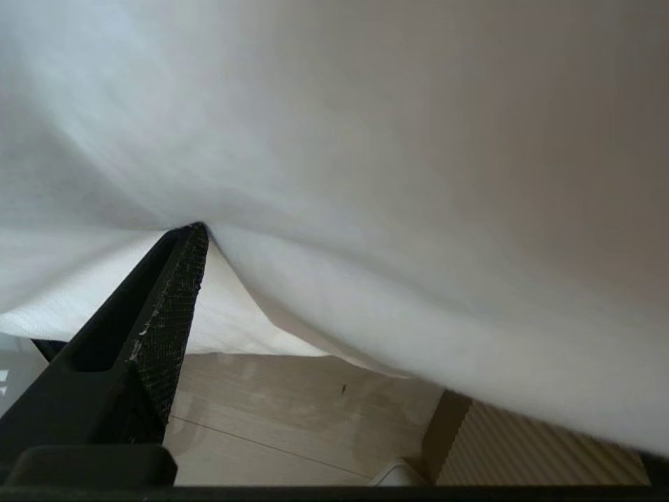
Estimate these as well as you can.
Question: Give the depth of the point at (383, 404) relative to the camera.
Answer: Around 682 mm.

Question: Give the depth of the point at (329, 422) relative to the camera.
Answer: Around 689 mm.

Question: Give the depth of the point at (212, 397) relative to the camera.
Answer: Around 680 mm.

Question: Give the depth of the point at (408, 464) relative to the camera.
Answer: Around 693 mm.

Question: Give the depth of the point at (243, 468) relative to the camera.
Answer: Around 706 mm.

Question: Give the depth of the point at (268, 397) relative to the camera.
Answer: Around 680 mm.

